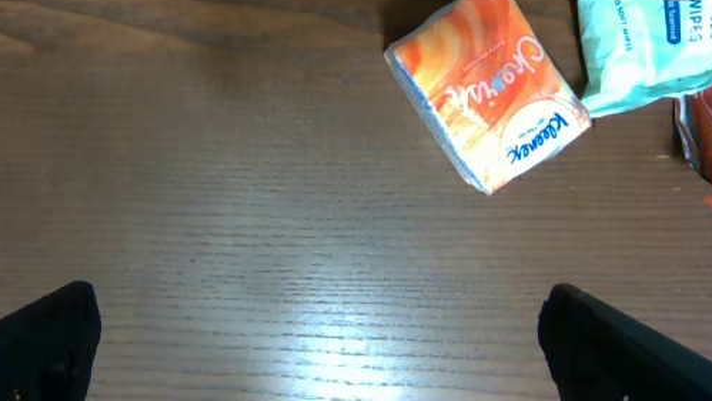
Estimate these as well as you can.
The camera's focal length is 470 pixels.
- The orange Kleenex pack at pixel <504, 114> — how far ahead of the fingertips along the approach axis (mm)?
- Roughly 98 millimeters.
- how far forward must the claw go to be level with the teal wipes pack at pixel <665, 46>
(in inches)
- Roughly 4.2 inches.
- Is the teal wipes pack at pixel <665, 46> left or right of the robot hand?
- Right.
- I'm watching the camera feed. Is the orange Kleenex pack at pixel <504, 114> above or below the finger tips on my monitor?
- Above.
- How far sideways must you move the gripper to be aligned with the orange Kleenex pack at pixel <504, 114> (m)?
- Right by 0.073 meters.
